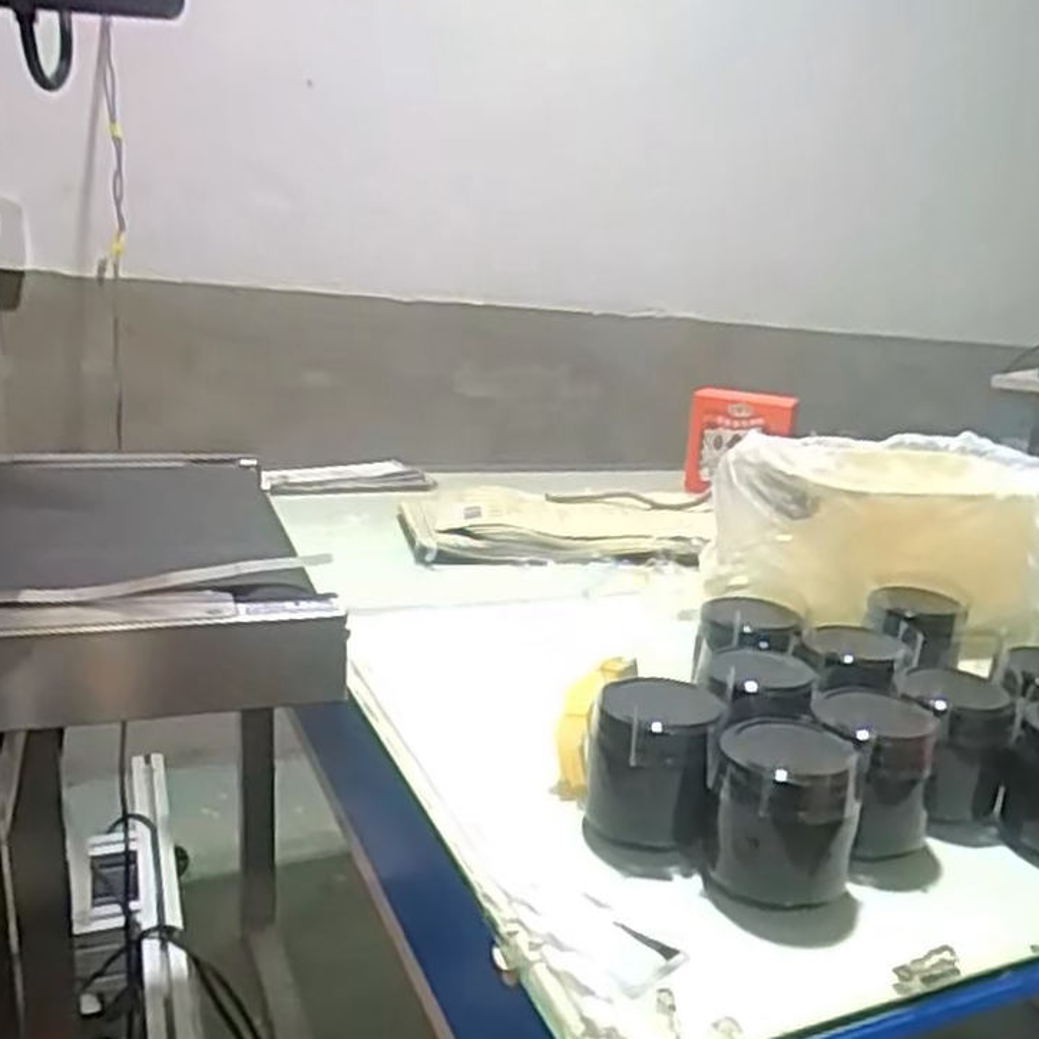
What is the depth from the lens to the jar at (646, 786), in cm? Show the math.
Edge pixels: (653, 677), (653, 871)
Actual size parallel to the image plane ~ 9.7 cm
Apparent size = 871 - 677 = 194 px
Focal length ~ 1020 px
Distance from the camera = focal length * actual size / apparent size = 1020 * 9.7 / 194 = 51.0 cm
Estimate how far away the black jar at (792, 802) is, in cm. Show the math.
Edge pixels: (783, 718), (783, 909)
Actual size parallel to the image plane ~ 9.0 cm
Apparent size = 909 - 718 = 191 px
Distance from the camera = focal length * actual size / apparent size = 1020 * 9.0 / 191 = 48.1 cm
